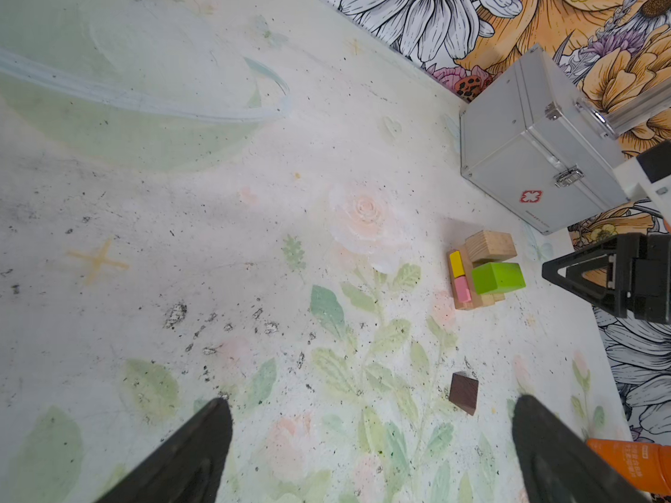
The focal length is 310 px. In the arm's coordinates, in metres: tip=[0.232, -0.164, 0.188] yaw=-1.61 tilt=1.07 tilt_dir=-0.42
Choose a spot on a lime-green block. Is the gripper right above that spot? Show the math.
Lime-green block: at (498, 277)
Spot straight below the gripper: (233, 418)
Gap right in the image ~ 0.241 m
Gap up in the image ~ 0.128 m
Image right, in the arm's axes = (cos(yaw), sin(yaw)) = (cos(-1.61), sin(-1.61)) = (-0.039, -0.999)
Image up, in the arm's axes = (-sin(yaw), cos(yaw)) = (0.999, -0.039)
Move = gap right * image right + gap up * image up = 0.241 * (-0.039, -0.999) + 0.128 * (0.999, -0.039) = (0.118, -0.246) m
Goal = tip + move = (0.232, -0.164) + (0.118, -0.246) = (0.350, -0.410) m
Distance to move = sqrt(0.118**2 + (-0.246)**2) = 0.273 m
Lined up (within 0.02 m)? 0.273 >= 0.02, so no
